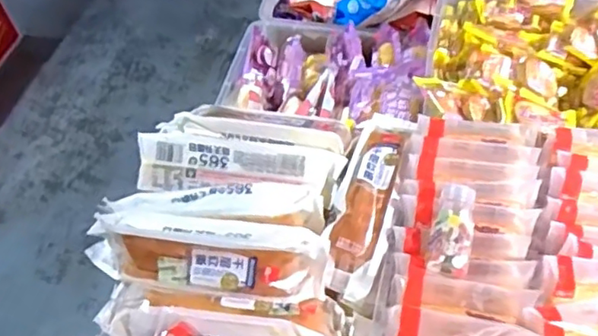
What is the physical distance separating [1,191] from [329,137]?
4.428ft

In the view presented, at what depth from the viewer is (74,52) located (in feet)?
6.728

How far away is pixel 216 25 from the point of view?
2.235 meters

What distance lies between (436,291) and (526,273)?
0.283 ft

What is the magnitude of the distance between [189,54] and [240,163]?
4.990 feet

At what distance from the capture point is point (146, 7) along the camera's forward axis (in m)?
2.258

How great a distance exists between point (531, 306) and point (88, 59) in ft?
5.977

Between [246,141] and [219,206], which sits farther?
[246,141]

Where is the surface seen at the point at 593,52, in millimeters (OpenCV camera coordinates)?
(368, -144, 750)

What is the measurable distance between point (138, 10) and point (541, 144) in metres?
1.893

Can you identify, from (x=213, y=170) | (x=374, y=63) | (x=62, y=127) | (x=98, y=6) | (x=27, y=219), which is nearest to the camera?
(x=213, y=170)

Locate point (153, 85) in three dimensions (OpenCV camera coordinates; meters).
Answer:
(-0.486, -0.275, 1.999)

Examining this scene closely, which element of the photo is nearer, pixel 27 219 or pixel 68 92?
pixel 27 219

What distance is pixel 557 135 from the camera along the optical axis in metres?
0.630

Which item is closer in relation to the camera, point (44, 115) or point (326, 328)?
point (326, 328)

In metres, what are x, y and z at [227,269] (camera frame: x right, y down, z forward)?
(-0.072, 0.101, 0.598)

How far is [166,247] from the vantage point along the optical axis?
0.611m

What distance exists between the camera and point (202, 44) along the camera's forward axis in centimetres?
214.5

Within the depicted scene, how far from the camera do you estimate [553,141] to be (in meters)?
0.632

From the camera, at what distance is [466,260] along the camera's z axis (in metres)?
0.555

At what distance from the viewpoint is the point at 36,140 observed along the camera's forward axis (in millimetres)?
1835

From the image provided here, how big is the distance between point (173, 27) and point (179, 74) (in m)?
0.258

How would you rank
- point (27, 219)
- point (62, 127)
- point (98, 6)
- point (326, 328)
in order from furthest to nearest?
point (98, 6)
point (62, 127)
point (27, 219)
point (326, 328)
